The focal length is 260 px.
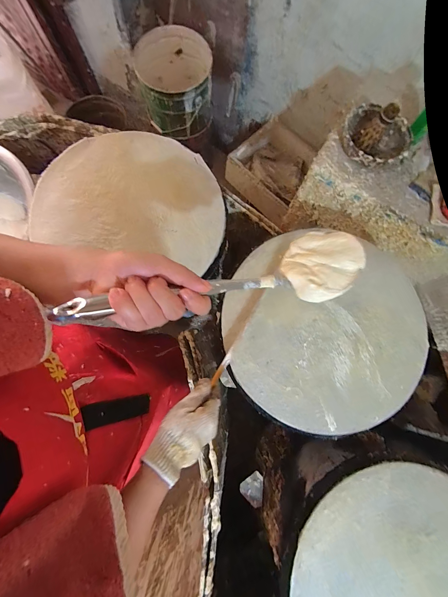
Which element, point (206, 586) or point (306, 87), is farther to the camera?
point (306, 87)

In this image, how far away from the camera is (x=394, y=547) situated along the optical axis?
40.9 cm

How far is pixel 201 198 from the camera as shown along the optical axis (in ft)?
1.713

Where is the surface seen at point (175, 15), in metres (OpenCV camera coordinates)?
(-0.195, -1.154, 1.039)

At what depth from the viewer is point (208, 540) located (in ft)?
1.588

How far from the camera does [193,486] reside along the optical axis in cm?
118.6

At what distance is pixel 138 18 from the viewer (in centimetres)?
109.7

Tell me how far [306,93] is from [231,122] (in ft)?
1.438

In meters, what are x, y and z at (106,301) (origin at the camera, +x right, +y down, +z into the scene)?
(-0.103, 0.002, 0.223)

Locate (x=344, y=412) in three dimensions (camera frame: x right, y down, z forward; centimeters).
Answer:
(21.4, 20.2, 45.3)

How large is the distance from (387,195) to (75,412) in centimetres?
68.8

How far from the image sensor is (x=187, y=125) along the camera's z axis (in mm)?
1119

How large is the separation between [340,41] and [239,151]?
1.725 feet

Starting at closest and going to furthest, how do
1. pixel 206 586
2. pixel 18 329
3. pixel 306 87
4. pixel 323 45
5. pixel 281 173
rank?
pixel 18 329, pixel 206 586, pixel 323 45, pixel 306 87, pixel 281 173

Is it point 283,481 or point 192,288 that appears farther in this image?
point 283,481

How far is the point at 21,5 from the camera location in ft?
3.649

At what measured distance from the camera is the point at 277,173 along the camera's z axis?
1387 mm

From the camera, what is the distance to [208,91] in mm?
1051

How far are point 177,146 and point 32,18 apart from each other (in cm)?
134.6

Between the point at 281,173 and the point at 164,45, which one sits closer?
the point at 164,45

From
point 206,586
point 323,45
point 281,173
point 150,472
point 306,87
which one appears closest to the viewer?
point 150,472

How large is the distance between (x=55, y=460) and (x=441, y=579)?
610 millimetres

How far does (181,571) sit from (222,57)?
184.7cm
